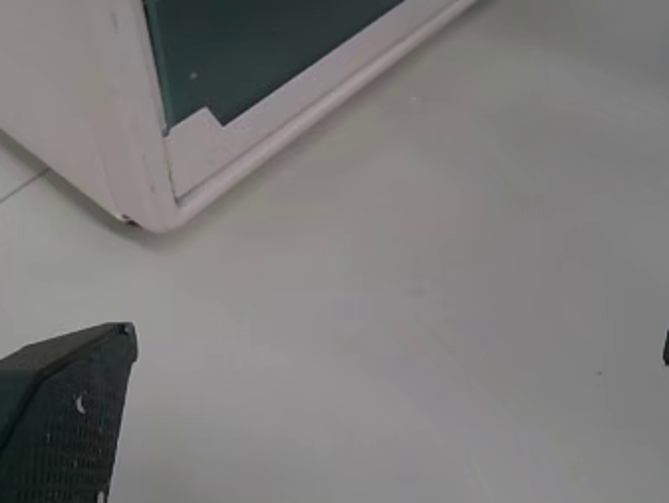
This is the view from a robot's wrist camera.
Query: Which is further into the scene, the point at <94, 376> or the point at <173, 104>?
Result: point at <173, 104>
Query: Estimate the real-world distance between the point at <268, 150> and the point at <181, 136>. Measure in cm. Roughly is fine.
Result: 4
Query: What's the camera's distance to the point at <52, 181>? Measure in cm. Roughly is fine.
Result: 31
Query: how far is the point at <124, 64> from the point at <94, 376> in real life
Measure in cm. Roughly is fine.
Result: 16
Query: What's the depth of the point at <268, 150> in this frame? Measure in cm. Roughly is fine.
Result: 30
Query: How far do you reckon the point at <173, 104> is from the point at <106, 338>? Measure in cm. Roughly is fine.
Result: 17
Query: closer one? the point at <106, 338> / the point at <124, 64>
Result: point at <106, 338>
